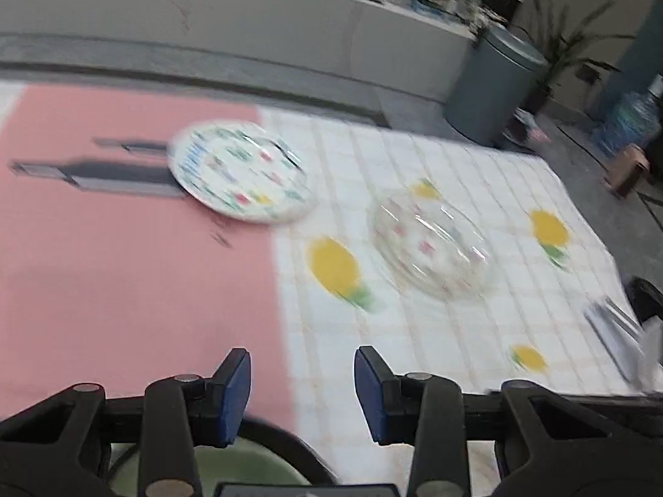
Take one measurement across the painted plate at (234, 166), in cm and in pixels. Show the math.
True span ~ 15.4 cm
Opposite edges: (179, 132), (306, 211)
Span in the image = sqrt((306 - 179)**2 + (211 - 132)**2) = 150 px
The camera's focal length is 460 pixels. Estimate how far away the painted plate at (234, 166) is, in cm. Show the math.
Depth = focal length * true span / span in the image = 460 * 15.4 / 150 = 47.2 cm
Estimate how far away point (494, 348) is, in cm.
40.9
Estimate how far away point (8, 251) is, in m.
0.315
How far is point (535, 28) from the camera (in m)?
1.654
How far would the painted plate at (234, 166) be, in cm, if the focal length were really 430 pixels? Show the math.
Depth = focal length * true span / span in the image = 430 * 15.4 / 150 = 44.1 cm
